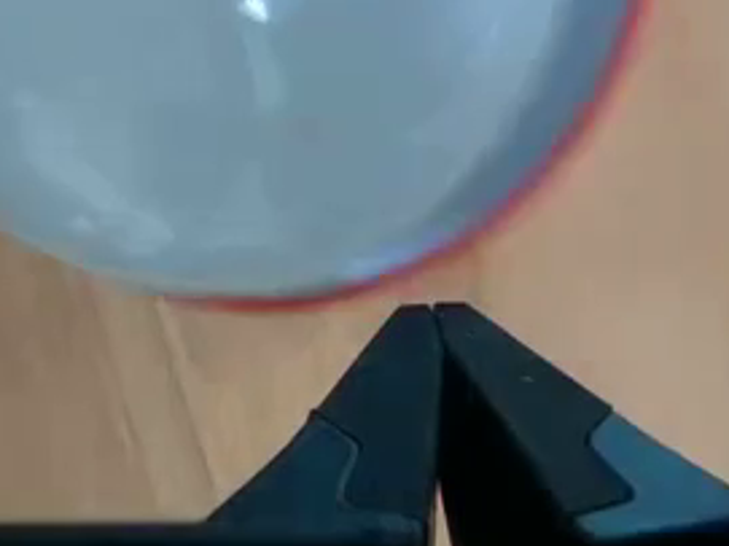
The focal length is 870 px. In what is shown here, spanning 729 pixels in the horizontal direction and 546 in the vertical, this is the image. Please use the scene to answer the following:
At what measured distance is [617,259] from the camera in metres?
0.265

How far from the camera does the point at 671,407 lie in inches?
10.57

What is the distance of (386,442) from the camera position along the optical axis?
0.234ft

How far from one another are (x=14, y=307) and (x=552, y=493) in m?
0.262

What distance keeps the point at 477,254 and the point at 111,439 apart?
5.29 inches

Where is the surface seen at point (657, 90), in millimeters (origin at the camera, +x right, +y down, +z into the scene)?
(88, -55, 257)

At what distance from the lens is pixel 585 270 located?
26.7cm

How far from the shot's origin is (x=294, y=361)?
0.925ft

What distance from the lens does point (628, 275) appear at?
265 mm

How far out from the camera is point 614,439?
7.2cm

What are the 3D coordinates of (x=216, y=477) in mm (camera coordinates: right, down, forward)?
(-48, 66, 290)

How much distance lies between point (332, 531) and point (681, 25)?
25.1 cm

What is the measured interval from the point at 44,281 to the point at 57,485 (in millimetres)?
68

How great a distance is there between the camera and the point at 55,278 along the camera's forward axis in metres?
0.289

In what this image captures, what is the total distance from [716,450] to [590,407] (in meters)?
0.214

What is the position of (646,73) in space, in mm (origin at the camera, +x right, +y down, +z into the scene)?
(85, -60, 257)

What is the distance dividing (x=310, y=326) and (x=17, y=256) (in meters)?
0.100

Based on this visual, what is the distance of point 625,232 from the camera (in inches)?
10.38
